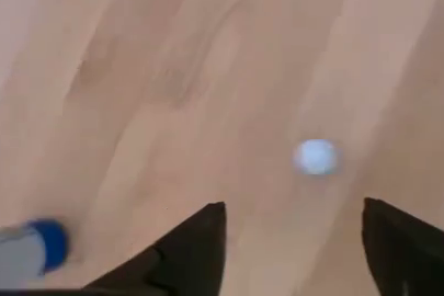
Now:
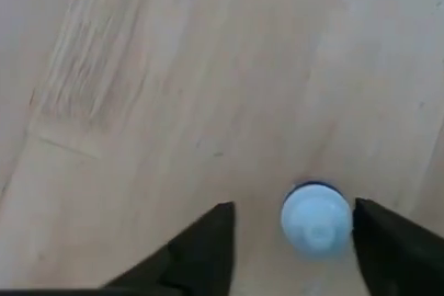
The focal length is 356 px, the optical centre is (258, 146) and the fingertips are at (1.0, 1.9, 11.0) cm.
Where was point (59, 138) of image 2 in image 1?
[159, 110]
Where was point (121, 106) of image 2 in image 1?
[198, 92]
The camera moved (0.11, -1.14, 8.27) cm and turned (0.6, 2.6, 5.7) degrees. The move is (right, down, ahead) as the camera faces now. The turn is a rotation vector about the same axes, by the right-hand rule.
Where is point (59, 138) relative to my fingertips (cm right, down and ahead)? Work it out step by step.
Same point in image 1: (159, 110)
Lens distortion: small
Corrected for the turn = (159, 110) rotated by (-0.6, -2.6, -5.7) degrees = (139, 124)
Disparity in x = 139 - 59 = 80 px
Pixels from centre = 139 - 258 = -119 px
Depth = (focal length * move right - pixels from centre * move ahead) / disparity = (356 * 0.11 - (-119) * 8.27) / 80 = (39.16 - (-984.13)) / 80 = 1023.29 / 80 = 12.8 cm
Right of the camera = (x - centre x) * depth / focal length = (59 - 258) * 12.8 / 356 = -7.2 cm
Down from the camera = (y - centre y) * depth / focal length = (138 - 146) * 12.8 / 356 = -0.3 cm
From the fingertips = (right, down, depth) - fingertips = (-7.2, -0.3, 12.8) - (1.0, 1.9, 11.0) = (-8.2, -2.2, 1.8) cm
Between the fingers? no
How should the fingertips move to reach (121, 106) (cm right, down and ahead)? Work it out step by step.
Same point in image 1: (198, 92)
Lens distortion: small
Corrected for the turn = (198, 92) rotated by (-0.6, -2.6, -5.7) degrees = (176, 102)
Disparity in x = 176 - 121 = 55 px
Pixels from centre = 176 - 258 = -82 px
Depth = (focal length * move right - pixels from centre * move ahead) / disparity = (356 * 0.11 - (-82) * 8.27) / 55 = (39.16 - (-678.14)) / 55 = 717.3 / 55 = 13.0 cm
Right of the camera = (x - centre x) * depth / focal length = (121 - 258) * 13.0 / 356 = -5.0 cm
Down from the camera = (y - centre y) * depth / focal length = (106 - 146) * 13.0 / 356 = -1.5 cm
From the fingertips = (right, down, depth) - fingertips = (-5.0, -1.5, 13.0) - (1.0, 1.9, 11.0) = (-6.0, -3.4, 2.0) cm
Between the fingers? no
